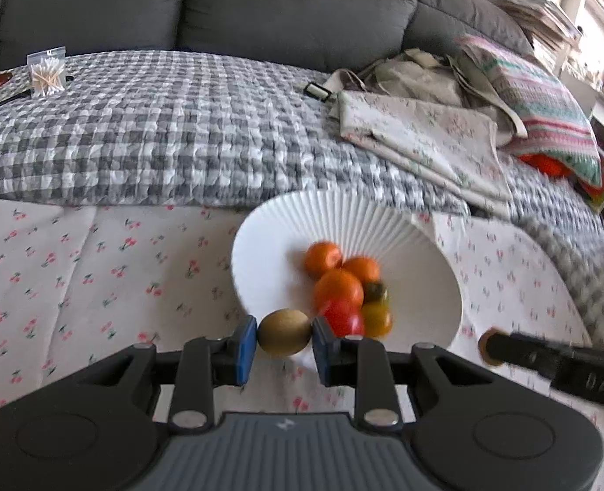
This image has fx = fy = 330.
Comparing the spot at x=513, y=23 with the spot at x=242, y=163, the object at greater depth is the spot at x=513, y=23.
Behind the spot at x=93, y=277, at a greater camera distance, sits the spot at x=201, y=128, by 9.7 centimeters.
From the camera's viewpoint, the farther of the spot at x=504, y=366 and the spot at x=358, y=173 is the spot at x=358, y=173.
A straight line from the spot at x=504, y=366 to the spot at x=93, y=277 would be 41.2 centimeters long.
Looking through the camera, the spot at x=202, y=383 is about 7.3 centimeters away.
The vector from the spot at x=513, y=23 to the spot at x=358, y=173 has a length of 102.8 centimeters.
